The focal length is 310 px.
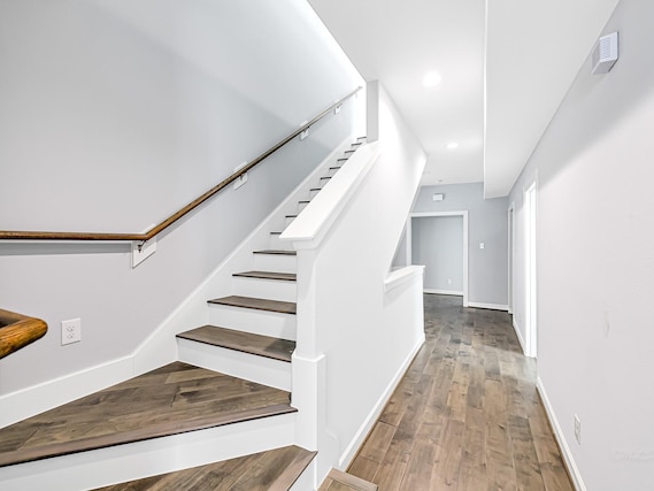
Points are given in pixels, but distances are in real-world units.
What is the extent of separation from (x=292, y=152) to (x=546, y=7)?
2201 millimetres

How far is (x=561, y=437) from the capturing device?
5.91 feet

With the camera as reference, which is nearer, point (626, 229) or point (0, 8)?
point (626, 229)

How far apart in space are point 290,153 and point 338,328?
6.49ft

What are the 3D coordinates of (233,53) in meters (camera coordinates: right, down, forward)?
(-0.70, -1.45, 2.36)

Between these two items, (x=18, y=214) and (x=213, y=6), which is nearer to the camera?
(x=18, y=214)

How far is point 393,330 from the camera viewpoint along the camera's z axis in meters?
2.59

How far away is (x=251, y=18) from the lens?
8.35ft

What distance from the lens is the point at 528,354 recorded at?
334 centimetres

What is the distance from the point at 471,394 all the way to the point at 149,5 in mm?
3484

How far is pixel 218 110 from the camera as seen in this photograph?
2.23m

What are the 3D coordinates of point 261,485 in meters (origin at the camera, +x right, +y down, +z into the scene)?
(-0.24, 0.89, 1.16)

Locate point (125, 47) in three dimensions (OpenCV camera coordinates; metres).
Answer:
(-1.06, -1.04, 1.68)

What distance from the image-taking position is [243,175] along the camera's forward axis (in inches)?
95.7

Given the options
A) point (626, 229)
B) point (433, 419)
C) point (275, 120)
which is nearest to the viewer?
point (626, 229)

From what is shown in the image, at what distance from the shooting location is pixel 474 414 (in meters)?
2.23

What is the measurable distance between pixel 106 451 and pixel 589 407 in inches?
80.2

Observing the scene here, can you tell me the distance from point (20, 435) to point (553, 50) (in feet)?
9.29

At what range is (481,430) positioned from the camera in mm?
2030

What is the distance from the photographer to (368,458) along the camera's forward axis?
5.86ft

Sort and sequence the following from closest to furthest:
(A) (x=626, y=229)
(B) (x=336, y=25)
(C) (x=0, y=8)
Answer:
(A) (x=626, y=229) → (C) (x=0, y=8) → (B) (x=336, y=25)

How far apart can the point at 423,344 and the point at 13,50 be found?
4019 millimetres

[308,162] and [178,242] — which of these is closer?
[178,242]
